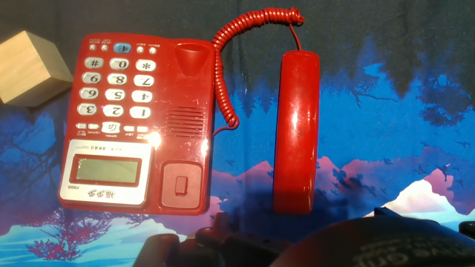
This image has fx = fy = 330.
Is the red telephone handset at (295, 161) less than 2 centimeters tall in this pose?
no
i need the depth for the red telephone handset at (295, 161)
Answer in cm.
39.5
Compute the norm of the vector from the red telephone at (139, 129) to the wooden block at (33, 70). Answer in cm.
13.0
